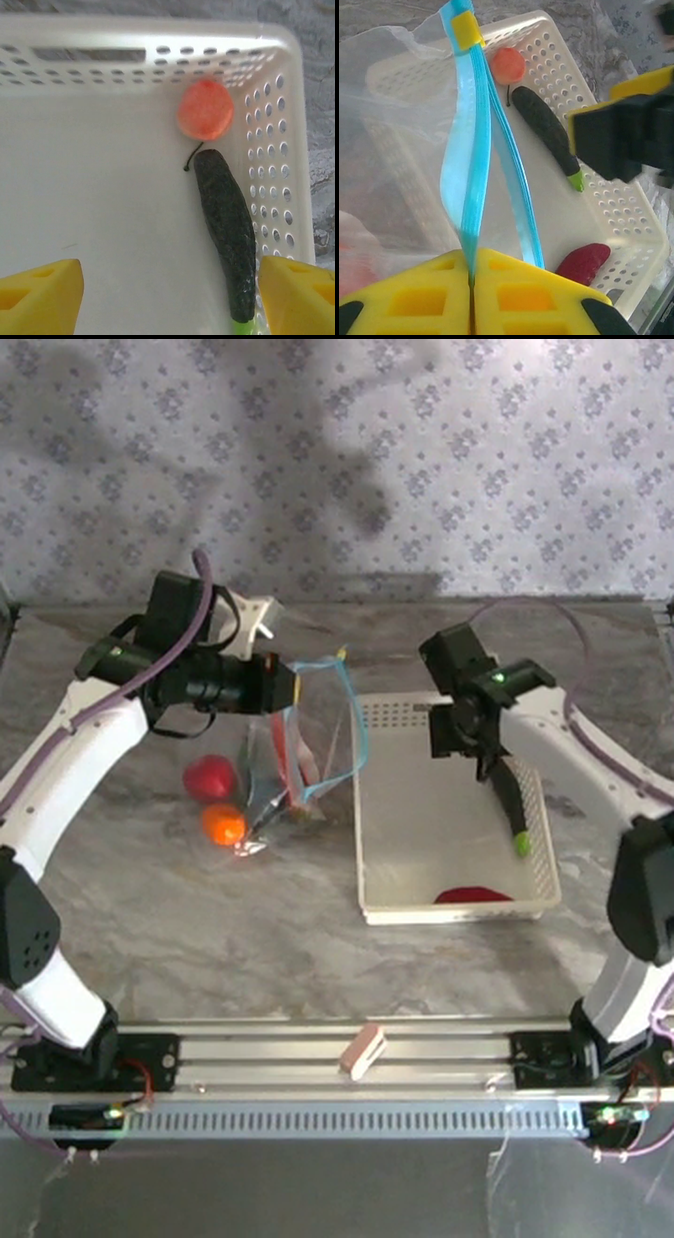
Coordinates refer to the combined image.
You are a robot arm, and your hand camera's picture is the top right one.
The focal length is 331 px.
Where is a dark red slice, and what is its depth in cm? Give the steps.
Pixel: (585, 264)
Opposite edges: (571, 252), (598, 270)
Apparent span = sqrt((598 - 571)**2 + (270 - 252)**2) = 32 px
Physical span ~ 3.8 cm
Distance from the camera = focal length * physical span / apparent span = 331 * 3.8 / 32 = 39.3 cm
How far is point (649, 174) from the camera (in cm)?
56.0
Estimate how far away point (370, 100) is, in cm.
34.6
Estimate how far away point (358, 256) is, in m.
0.304
